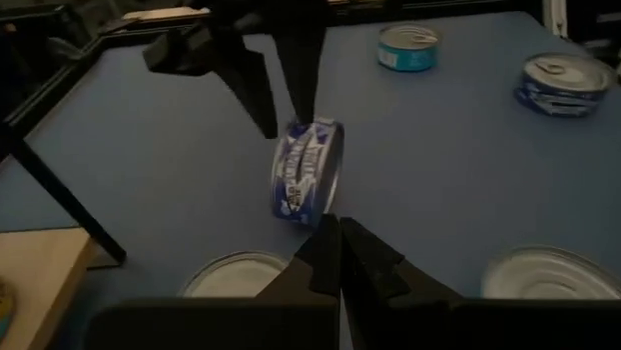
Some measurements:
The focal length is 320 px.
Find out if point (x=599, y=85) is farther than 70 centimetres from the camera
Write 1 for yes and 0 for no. 0
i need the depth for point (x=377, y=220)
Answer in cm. It's about 27.2 centimetres away.
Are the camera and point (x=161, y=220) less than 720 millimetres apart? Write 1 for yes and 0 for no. 1
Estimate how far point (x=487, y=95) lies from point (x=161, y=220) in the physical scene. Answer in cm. I'd say 38.5 centimetres.
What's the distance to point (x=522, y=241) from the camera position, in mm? The camera is 246 millimetres from point (x=522, y=241).
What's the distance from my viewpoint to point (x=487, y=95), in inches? Roughly 15.1 inches from the viewpoint.
